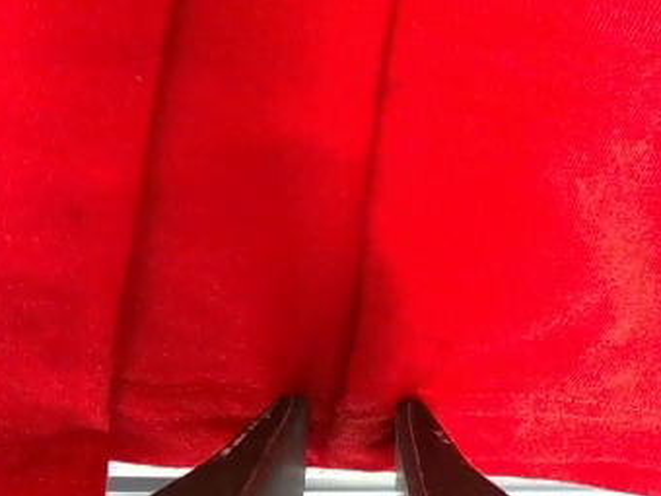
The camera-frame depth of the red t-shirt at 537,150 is 12 centimeters.
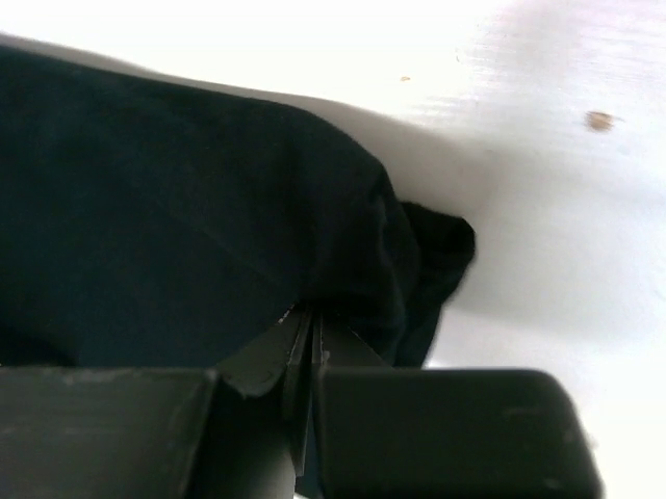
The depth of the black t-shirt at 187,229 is 16 centimeters.
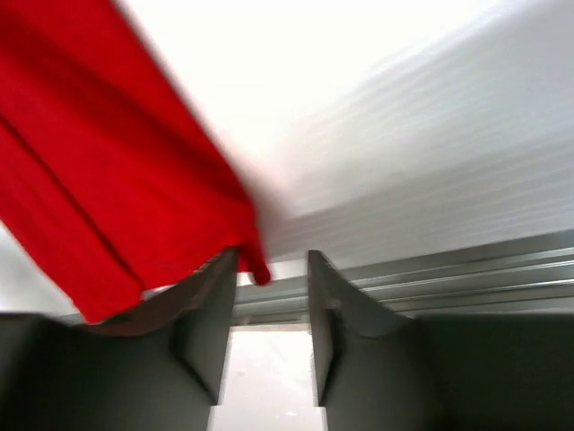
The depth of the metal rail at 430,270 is 15 centimeters.
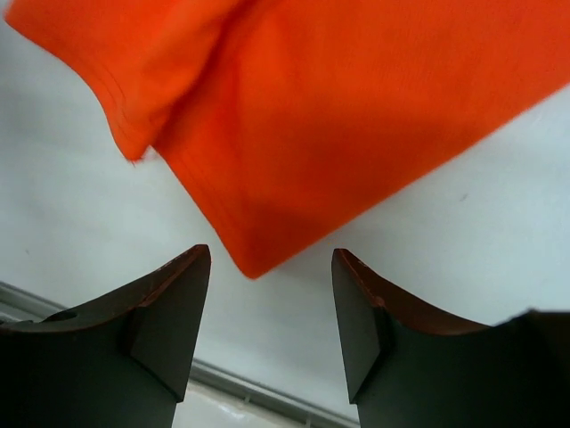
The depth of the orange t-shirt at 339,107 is 16 centimeters.
